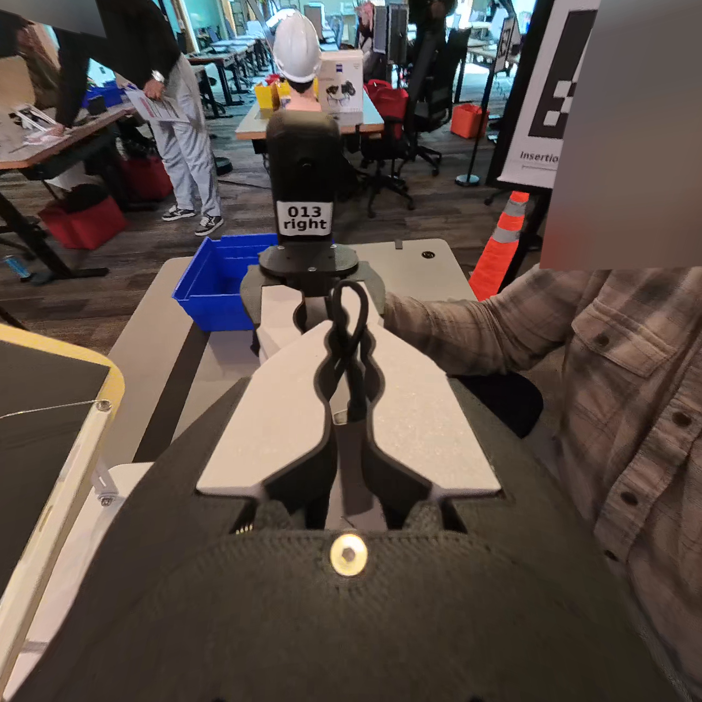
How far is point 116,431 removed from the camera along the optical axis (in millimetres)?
467

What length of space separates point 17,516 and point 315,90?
82.26 inches

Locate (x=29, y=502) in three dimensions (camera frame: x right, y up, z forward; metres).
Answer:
(-0.251, -0.118, 0.230)

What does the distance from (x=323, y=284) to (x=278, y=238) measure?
0.061 meters

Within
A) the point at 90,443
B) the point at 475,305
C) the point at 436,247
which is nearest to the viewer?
the point at 90,443

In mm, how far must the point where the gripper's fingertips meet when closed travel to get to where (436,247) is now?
727

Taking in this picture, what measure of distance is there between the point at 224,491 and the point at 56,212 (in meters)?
3.184

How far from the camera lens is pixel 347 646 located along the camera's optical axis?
4.0 cm

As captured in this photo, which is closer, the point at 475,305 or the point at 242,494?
the point at 242,494

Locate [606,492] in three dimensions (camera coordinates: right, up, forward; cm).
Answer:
(26.6, -14.7, 30.6)

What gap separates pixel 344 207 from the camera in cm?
264.0

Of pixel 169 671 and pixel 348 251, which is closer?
pixel 169 671

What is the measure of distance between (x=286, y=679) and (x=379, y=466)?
38 millimetres

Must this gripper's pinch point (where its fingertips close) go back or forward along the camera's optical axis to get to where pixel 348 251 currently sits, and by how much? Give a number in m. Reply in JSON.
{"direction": "forward", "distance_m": 0.085}

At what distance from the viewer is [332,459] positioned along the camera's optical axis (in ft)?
0.257

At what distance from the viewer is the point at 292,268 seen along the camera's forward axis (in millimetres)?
203

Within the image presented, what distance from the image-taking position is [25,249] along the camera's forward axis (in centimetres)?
228.2

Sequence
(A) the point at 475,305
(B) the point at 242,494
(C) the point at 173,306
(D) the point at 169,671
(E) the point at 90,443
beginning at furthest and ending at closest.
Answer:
(C) the point at 173,306 → (A) the point at 475,305 → (E) the point at 90,443 → (B) the point at 242,494 → (D) the point at 169,671

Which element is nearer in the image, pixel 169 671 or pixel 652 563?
pixel 169 671

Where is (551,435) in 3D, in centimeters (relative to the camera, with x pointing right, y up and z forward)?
(29.5, -12.4, 43.4)

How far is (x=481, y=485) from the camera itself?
0.063 meters

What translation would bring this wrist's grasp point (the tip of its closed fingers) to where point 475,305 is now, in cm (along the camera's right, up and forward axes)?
(17.3, 5.3, 26.8)

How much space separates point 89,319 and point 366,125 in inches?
75.75

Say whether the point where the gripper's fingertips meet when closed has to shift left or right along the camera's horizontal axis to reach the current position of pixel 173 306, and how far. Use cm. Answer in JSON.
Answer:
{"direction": "left", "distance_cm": 40.1}

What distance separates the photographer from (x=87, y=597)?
4.7 cm

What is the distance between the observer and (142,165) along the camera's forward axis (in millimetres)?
2698

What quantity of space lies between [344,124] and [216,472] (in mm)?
1835
